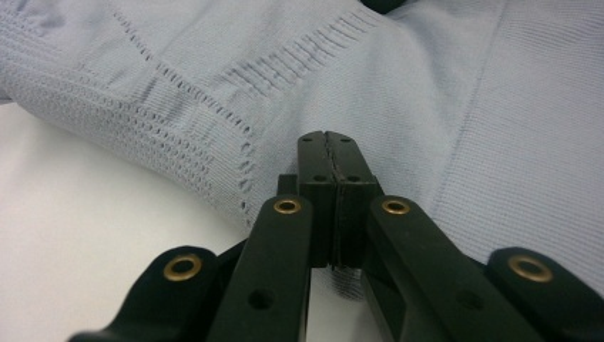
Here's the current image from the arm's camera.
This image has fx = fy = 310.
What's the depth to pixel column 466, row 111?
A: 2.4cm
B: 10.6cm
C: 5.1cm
B

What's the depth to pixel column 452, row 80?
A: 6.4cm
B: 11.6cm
B

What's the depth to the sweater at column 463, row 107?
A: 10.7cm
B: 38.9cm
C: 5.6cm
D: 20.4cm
A

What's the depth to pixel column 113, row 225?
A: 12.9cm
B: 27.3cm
A

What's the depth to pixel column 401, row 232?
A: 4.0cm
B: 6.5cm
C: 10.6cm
B

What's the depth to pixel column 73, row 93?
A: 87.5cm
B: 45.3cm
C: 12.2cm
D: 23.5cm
C

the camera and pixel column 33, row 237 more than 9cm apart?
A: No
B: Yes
B

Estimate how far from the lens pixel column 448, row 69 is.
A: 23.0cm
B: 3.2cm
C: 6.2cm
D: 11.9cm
D

